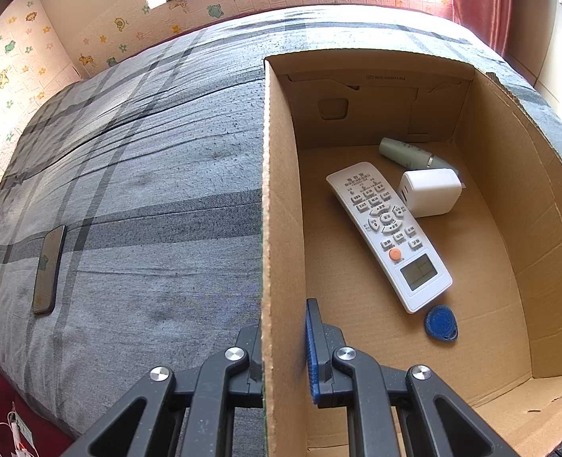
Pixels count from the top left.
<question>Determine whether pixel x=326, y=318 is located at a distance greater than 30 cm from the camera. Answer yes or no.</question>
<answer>No</answer>
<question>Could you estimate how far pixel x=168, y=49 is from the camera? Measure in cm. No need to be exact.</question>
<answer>Maybe 59 cm.</answer>
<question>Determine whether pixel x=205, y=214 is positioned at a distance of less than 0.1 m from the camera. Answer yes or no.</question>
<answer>No</answer>
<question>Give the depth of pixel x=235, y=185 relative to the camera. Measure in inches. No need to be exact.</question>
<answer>It's 10 in away.</answer>
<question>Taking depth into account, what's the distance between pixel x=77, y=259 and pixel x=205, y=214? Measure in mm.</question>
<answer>Roughly 211 mm.</answer>
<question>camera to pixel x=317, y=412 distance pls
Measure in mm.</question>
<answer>About 135 mm.</answer>
